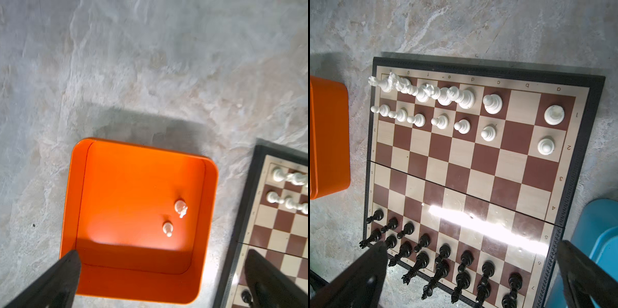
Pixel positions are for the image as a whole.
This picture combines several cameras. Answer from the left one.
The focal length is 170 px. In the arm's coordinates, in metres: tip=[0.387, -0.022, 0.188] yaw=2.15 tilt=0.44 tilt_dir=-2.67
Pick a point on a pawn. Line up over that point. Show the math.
Pawn: at (167, 228)
Going straight down, the gripper lands at: (154, 189)
Offset right in the image: about 0.019 m
Offset up in the image: about -0.054 m
Image right, in the arm's axes = (cos(yaw), sin(yaw)) = (cos(2.15), sin(2.15)) = (-0.547, 0.837)
Image up, in the arm's axes = (-sin(yaw), cos(yaw)) = (-0.837, -0.547)
Move = offset right * image right + offset up * image up = 0.019 * (-0.547, 0.837) + (-0.054) * (-0.837, -0.547) = (0.035, 0.045) m
New position = tip + move = (0.387, -0.022) + (0.035, 0.045) = (0.422, 0.023) m
Length of the move = sqrt(0.035^2 + 0.045^2) = 0.057 m
Lined up before the move (within 0.02 m)? 0.057 >= 0.02, so no
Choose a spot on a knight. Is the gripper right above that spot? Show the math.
Knight: at (180, 208)
Going straight down, the gripper lands at: (154, 189)
Offset right in the image: about 0.037 m
Offset up in the image: about -0.023 m
Image right, in the arm's axes = (cos(yaw), sin(yaw)) = (cos(2.15), sin(2.15)) = (-0.547, 0.837)
Image up, in the arm's axes = (-sin(yaw), cos(yaw)) = (-0.837, -0.547)
Move = offset right * image right + offset up * image up = 0.037 * (-0.547, 0.837) + (-0.023) * (-0.837, -0.547) = (-0.001, 0.044) m
New position = tip + move = (0.387, -0.022) + (-0.001, 0.044) = (0.386, 0.022) m
Length of the move = sqrt((-0.001)^2 + 0.044^2) = 0.044 m
Lined up (within 0.02 m)? 0.044 >= 0.02, so no
